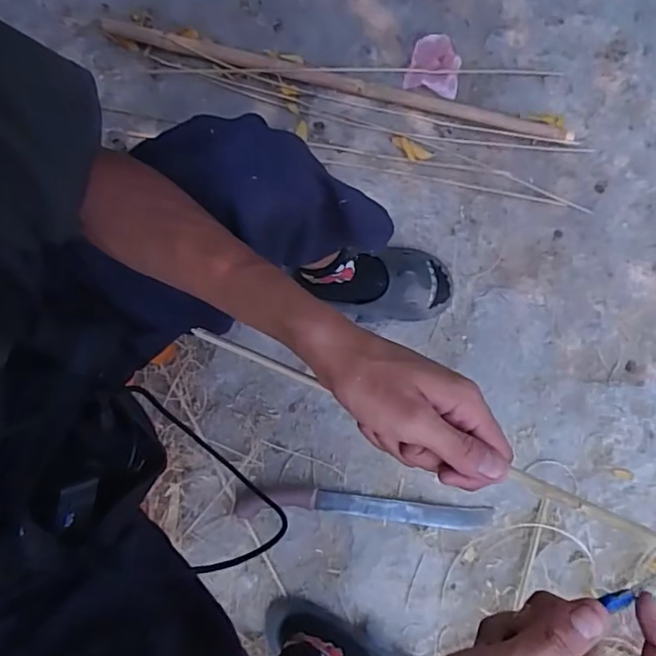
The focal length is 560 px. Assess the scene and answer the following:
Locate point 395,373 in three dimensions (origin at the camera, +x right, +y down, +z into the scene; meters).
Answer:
(0.041, 0.028, 0.339)

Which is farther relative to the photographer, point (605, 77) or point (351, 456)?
point (605, 77)

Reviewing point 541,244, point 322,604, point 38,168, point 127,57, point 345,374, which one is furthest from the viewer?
point 127,57

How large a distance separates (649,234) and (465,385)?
90.6 cm

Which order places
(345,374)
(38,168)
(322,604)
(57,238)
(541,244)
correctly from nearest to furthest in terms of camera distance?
(345,374), (38,168), (57,238), (322,604), (541,244)

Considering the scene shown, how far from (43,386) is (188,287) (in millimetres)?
149

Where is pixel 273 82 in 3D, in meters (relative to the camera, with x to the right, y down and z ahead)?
(-0.108, -0.485, 1.110)

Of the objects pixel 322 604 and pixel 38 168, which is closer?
pixel 38 168

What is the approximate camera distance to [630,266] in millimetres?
1052

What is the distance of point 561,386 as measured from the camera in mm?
987

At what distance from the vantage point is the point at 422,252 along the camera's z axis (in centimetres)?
103.0

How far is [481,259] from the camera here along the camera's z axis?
1044 mm

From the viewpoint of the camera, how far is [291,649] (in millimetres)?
773

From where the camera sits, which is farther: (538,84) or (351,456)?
(538,84)

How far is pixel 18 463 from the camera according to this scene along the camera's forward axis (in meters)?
0.43

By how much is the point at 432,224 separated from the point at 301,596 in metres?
0.69

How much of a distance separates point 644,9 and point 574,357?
726 millimetres

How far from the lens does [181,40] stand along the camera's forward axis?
112.8 cm

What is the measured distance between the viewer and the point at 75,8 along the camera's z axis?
47.79 inches

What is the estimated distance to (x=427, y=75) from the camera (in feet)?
3.60

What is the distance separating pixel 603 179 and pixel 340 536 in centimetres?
82.5

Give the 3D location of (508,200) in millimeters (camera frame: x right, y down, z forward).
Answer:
(343, -243, 1070)

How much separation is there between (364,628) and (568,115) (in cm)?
101.4
